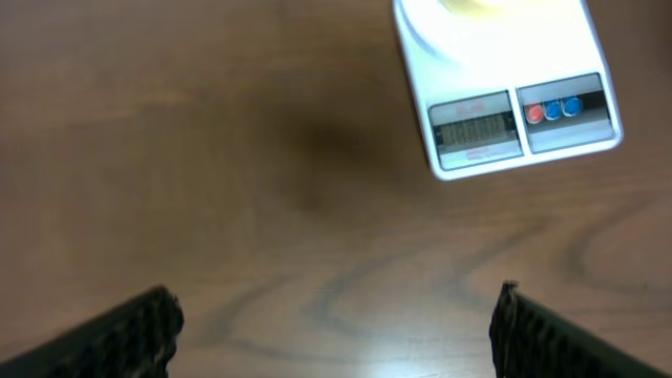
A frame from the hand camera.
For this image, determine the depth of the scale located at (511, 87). Roughly 27.4 centimeters.
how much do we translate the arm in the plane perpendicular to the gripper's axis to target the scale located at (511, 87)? 14.0 centimeters right, 2.5 centimeters up.
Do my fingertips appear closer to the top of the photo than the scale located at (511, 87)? No.
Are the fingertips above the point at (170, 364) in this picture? Yes.
